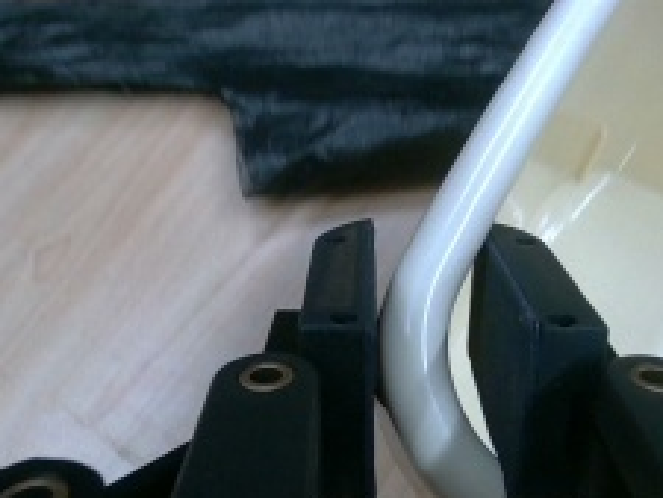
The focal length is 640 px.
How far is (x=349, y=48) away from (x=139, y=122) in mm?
95

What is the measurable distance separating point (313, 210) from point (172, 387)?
8.6 cm

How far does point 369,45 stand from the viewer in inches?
10.67

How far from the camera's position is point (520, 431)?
0.263 feet

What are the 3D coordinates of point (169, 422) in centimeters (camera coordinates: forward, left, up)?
(23.4, 5.8, -6.3)

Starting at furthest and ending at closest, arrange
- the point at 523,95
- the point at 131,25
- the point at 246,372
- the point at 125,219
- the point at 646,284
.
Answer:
the point at 131,25
the point at 125,219
the point at 646,284
the point at 523,95
the point at 246,372

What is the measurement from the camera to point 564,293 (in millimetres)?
83

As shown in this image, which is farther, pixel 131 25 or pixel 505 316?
pixel 131 25

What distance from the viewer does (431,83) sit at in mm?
259

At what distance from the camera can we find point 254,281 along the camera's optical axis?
0.821ft

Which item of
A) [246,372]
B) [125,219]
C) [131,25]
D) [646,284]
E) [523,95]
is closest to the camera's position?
[246,372]

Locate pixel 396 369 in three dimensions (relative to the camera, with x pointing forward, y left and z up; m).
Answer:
(0.091, -0.009, -0.017)

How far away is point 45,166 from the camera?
27.7 cm

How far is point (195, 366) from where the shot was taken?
24.0cm

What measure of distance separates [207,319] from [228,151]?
0.073 meters

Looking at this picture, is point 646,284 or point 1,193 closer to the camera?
point 646,284

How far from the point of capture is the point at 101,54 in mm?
281

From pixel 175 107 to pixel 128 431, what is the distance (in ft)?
0.447

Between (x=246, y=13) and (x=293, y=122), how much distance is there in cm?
6.9

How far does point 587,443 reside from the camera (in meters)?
0.077

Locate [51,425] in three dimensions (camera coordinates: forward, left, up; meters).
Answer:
(0.237, 0.102, -0.065)

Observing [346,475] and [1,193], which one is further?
[1,193]

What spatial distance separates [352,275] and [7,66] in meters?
0.250
